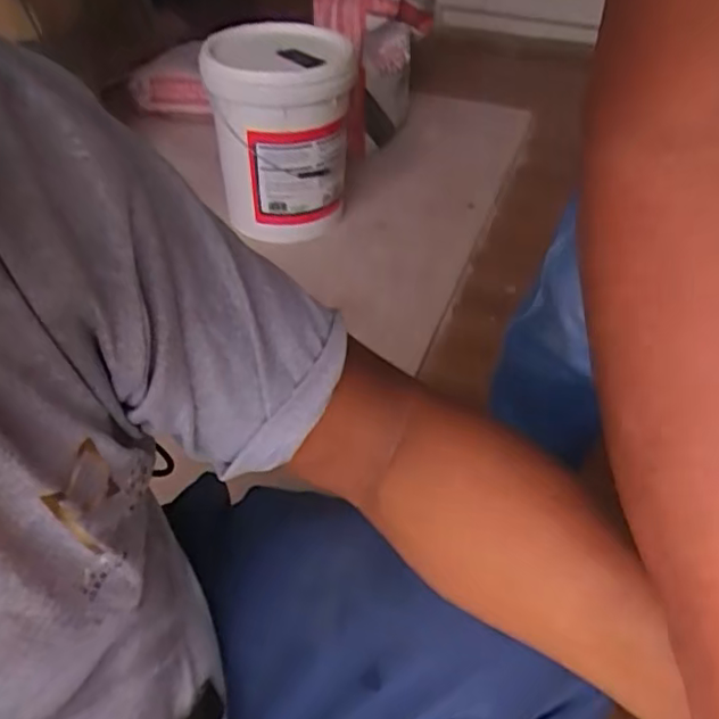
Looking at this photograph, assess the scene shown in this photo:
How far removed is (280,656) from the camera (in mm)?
425

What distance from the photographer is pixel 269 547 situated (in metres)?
0.477

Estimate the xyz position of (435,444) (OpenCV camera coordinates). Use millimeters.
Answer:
(40, 45, 371)

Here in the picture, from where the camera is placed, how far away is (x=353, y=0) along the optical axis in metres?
1.597

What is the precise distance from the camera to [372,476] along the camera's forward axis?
1.202 ft

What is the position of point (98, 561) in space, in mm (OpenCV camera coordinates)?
(-112, 87, 299)

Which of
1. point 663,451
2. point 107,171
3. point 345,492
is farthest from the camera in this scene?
point 345,492

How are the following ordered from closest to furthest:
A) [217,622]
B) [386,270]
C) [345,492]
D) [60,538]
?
[60,538]
[345,492]
[217,622]
[386,270]

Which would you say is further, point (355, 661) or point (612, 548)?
point (355, 661)

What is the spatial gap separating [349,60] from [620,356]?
1.170 m

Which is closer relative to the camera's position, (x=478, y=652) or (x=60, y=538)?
(x=60, y=538)

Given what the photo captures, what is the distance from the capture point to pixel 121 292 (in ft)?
0.848

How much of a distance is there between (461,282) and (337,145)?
15.29 inches

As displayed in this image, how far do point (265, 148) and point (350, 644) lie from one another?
1063mm

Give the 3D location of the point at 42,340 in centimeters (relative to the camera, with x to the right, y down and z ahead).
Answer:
(-11.0, -0.7, 24.3)

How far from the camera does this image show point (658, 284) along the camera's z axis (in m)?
0.211

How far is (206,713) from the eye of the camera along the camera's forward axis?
411 mm

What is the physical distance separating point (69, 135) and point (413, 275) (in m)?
1.271

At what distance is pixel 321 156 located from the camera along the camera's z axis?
1.355 meters

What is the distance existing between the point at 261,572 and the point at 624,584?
24.2 centimetres

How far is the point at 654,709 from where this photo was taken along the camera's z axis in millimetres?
294

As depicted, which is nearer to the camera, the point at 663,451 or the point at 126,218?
the point at 663,451

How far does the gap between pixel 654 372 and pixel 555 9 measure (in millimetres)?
2201
